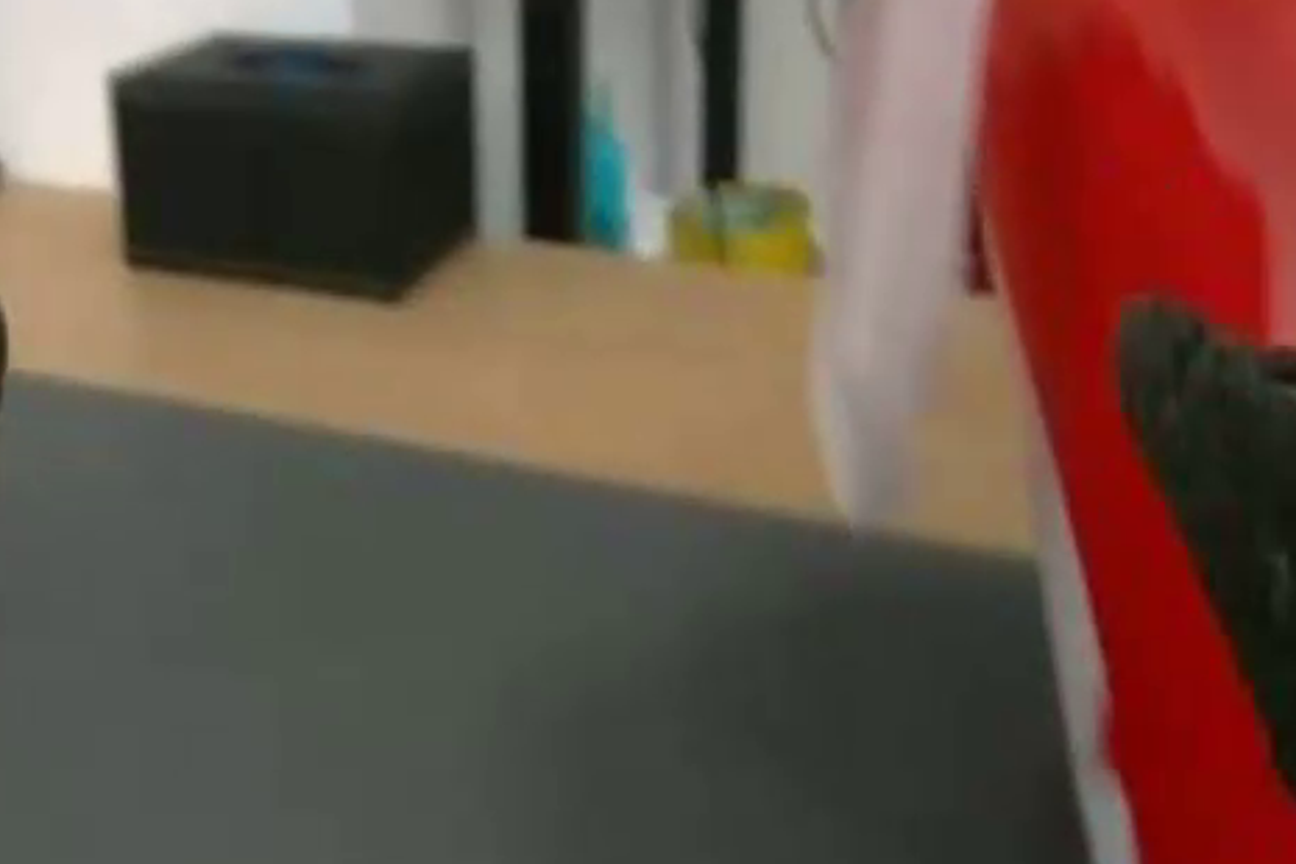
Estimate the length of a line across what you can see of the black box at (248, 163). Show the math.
Actual size ≈ 22.6 cm
Opposite edges: (117, 156), (473, 175)
Size in pixels = sqrt((473 - 117)^2 + (175 - 156)^2) = 357 px
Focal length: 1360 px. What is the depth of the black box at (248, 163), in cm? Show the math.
Depth = focal length * actual size / size in pixels = 1360 * 22.6 / 357 = 86.1 cm
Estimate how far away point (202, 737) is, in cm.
48.1
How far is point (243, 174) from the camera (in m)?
0.829
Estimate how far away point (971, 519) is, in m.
0.572
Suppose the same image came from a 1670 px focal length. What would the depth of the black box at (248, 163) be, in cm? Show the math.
Depth = focal length * actual size / size in pixels = 1670 * 22.6 / 357 = 105.7 cm
